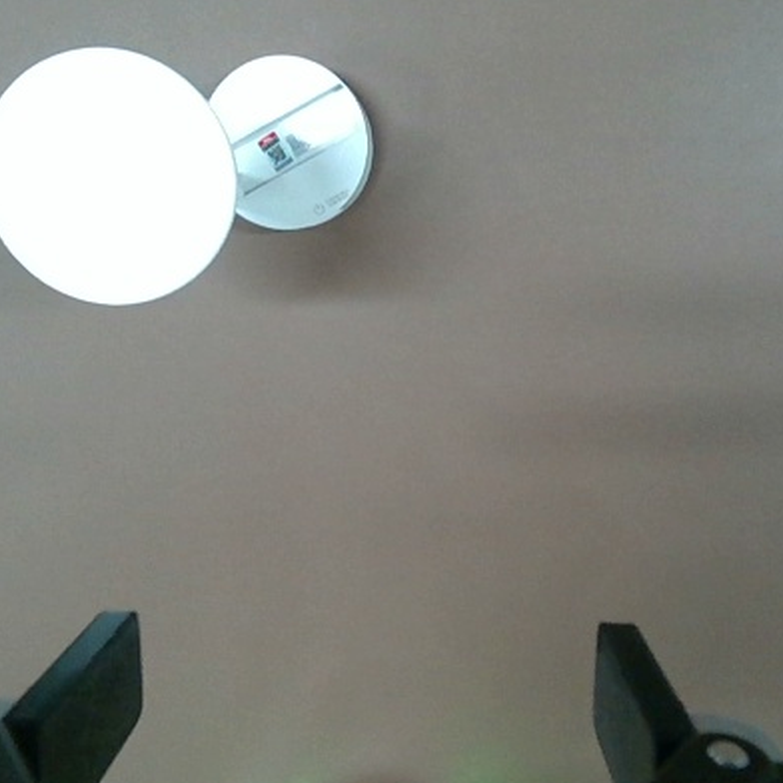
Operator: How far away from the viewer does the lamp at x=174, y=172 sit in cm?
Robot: 36.0 centimeters
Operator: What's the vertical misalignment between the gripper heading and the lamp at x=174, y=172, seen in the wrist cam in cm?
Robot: Up 13.8 centimeters
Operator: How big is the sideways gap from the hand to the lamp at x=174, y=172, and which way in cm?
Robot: Left 10.3 centimeters
